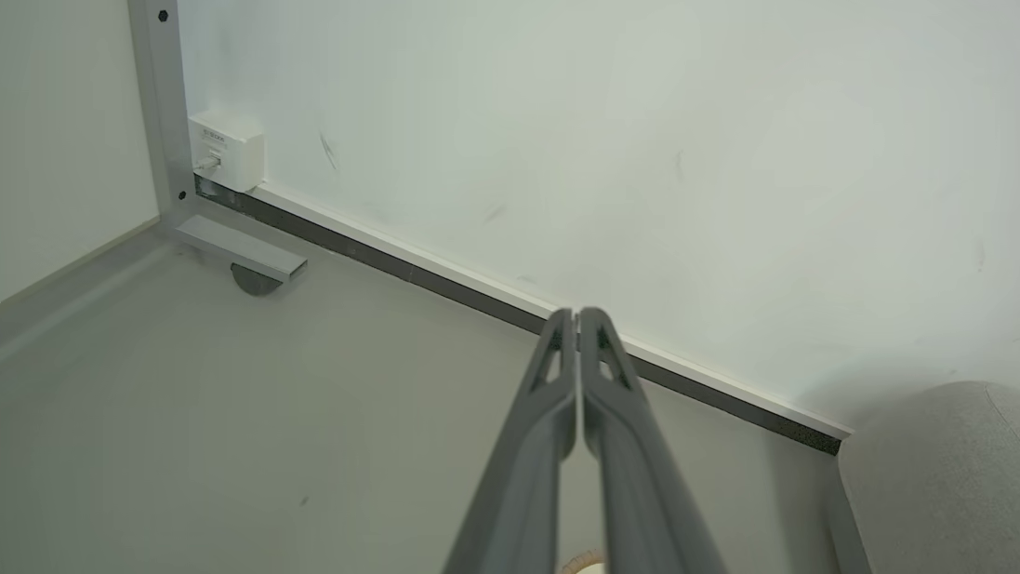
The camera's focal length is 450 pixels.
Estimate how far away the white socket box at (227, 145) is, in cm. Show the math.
True size ≈ 10.5 cm
Endpoints: (227, 113), (227, 187)
Size in the image = 187 - 113 = 74 px
Depth = focal length * true size / size in the image = 450 * 10.5 / 74 = 63.9 cm
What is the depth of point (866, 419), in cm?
78.7
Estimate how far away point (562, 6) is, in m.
0.511
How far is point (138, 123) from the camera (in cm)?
48.6
